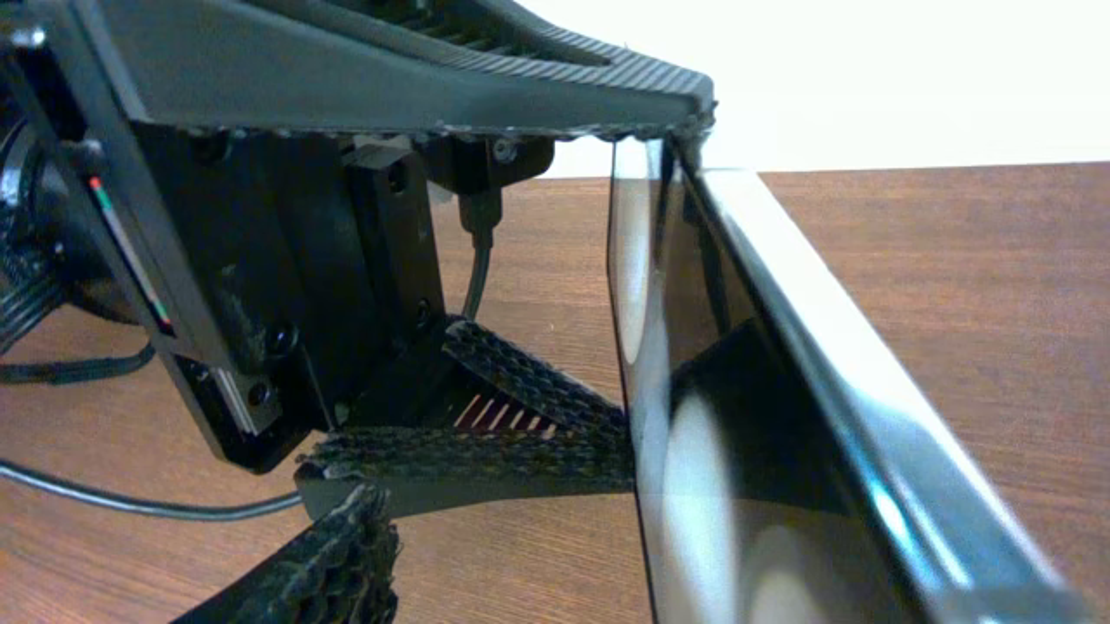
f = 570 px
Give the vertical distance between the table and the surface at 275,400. 20.7 centimetres.
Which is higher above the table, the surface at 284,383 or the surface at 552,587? The surface at 284,383.
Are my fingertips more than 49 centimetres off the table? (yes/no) No.
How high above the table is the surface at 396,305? 20.5 centimetres.
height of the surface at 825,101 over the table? 6.1 centimetres.
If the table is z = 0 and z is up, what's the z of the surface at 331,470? 20.1 centimetres.
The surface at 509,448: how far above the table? 19.2 centimetres.
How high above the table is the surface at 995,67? 7.6 centimetres.
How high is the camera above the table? 30.0 centimetres.
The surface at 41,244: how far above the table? 25.3 centimetres.
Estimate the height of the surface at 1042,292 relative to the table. 0.0 centimetres.
